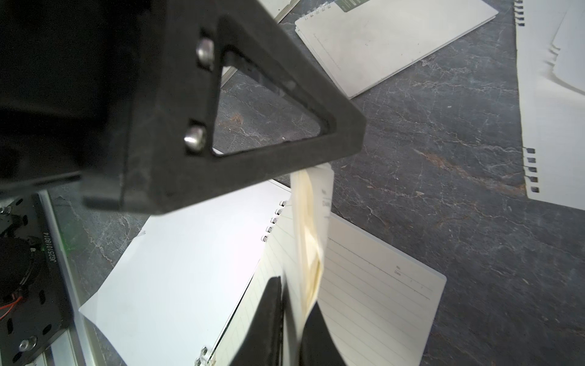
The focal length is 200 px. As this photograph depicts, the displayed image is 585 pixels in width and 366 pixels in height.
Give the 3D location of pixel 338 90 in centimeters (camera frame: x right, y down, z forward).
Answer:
(2.1, -3.4, 8.6)

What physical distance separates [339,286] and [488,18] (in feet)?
1.222

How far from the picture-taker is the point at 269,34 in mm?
67

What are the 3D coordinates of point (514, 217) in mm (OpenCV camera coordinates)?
(208, 34, 187)

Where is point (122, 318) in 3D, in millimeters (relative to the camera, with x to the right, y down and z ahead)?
(-173, 137, 214)

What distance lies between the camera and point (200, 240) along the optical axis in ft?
0.751

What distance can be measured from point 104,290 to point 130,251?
0.044 m

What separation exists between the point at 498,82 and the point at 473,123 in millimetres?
63

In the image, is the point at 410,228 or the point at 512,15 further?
the point at 512,15

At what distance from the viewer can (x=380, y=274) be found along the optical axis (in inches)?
7.44

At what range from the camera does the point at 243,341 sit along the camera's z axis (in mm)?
62

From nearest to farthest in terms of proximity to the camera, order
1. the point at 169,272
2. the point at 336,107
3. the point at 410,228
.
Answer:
1. the point at 336,107
2. the point at 410,228
3. the point at 169,272

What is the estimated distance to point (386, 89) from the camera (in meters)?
0.259

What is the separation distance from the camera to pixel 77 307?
226 millimetres

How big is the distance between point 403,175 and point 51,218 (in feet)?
1.465

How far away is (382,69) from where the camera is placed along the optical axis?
0.267 metres

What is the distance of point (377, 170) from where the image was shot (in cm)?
22.4

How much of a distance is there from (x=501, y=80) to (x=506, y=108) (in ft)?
0.119

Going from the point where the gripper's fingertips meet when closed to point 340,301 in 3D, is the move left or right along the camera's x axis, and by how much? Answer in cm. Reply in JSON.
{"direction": "right", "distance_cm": 4.8}

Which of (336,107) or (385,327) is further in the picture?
(385,327)

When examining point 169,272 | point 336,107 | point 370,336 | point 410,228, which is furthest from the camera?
point 169,272

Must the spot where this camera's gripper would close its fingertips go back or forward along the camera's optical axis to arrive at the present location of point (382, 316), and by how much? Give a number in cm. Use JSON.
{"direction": "forward", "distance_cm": 8.2}

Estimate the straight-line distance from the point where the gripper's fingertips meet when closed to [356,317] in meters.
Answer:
0.122

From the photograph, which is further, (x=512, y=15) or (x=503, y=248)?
(x=512, y=15)

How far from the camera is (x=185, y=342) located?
196mm

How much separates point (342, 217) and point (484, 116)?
0.626 ft

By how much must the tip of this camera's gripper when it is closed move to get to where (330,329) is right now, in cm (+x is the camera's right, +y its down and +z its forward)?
(3.7, 7.4, 8.5)
